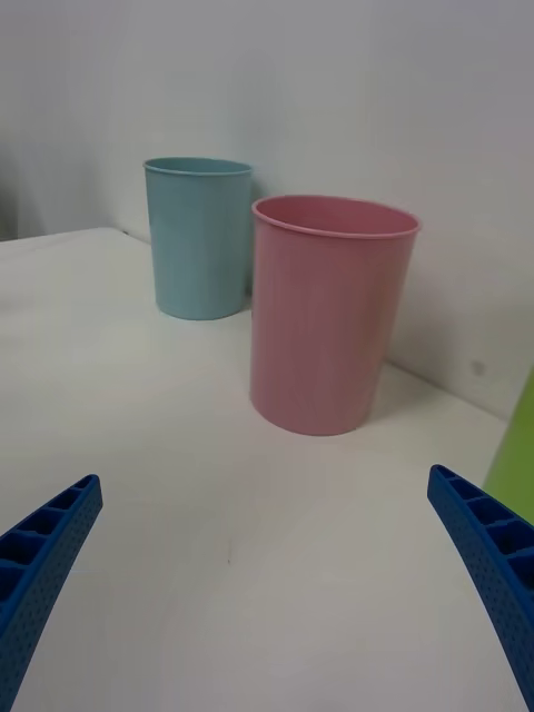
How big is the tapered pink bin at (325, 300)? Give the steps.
Physical size ≈ 26.6 cm
Edge pixels: (333, 434), (336, 197)
Size in the image = √((336 - 333)² + (434 - 197)²) = 237 px
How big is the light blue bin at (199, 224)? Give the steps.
Physical size ≈ 26.6 cm
Edge pixels: (198, 158), (198, 318)
Size in the image = 318 - 158 = 160 px
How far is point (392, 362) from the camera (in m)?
0.619
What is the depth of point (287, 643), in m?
0.291
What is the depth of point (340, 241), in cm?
35.8
